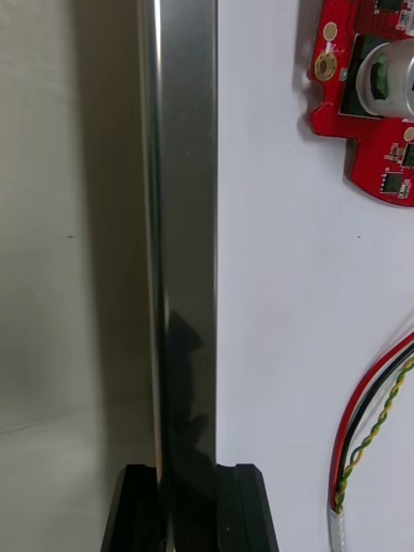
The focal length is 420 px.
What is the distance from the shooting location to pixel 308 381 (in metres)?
0.14

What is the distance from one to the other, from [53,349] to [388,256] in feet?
0.34

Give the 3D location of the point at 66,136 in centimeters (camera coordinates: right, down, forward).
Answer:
(-2.8, -2.8, 8.3)

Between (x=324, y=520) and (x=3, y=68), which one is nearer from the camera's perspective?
(x=3, y=68)

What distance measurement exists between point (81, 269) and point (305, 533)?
0.14m

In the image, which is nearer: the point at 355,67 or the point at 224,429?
the point at 355,67

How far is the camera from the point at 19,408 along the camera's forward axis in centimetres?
9.6

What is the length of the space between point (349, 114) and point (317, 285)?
0.05 m

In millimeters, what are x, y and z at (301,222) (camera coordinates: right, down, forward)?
(26, -15, 117)

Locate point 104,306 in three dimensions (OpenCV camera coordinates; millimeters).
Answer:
(-24, 7, 97)

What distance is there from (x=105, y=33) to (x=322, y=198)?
6.9cm

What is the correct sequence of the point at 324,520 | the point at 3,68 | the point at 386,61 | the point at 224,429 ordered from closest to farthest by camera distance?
1. the point at 3,68
2. the point at 386,61
3. the point at 224,429
4. the point at 324,520

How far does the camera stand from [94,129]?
85mm

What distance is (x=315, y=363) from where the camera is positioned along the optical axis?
0.14 meters

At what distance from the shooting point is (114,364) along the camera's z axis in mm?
102

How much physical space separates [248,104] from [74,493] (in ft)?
0.35

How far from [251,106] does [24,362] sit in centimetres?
7.9

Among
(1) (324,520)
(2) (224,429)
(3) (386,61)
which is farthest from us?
(1) (324,520)

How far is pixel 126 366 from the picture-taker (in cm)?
10.4

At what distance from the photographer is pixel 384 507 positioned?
0.18 meters

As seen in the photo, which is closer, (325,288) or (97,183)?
(97,183)

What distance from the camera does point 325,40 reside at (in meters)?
0.10

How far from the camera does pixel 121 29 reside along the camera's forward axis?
81 millimetres
